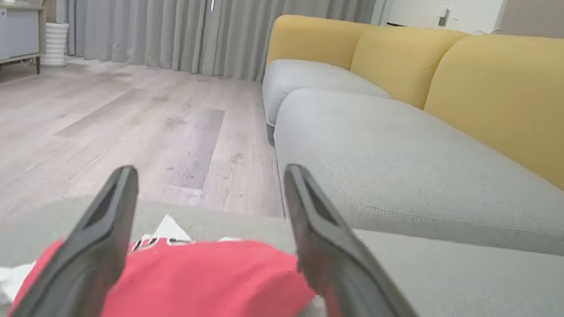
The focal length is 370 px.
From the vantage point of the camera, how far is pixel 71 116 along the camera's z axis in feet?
5.848

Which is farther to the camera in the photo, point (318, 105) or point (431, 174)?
point (318, 105)

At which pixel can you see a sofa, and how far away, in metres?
(558, 100), 1.067 metres

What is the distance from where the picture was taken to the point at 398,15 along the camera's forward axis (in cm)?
300.7

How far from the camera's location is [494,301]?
405 millimetres

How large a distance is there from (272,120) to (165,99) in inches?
36.74

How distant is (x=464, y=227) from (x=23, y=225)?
688 mm

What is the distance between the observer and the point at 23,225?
0.382 meters

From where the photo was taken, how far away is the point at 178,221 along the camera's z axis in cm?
44.5

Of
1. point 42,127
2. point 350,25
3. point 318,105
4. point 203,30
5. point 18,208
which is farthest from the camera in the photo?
point 203,30

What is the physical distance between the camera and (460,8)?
7.200 feet

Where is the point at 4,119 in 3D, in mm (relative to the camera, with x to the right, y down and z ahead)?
(-1324, -185, 1564)

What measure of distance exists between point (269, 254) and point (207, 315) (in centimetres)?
7.6

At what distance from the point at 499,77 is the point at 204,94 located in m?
1.962

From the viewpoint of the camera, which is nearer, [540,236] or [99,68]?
[540,236]

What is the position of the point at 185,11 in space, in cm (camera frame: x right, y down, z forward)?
(-91.4, -142.5, 344.9)

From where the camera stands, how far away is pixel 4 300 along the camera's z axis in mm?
269

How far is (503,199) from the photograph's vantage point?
77.5 cm
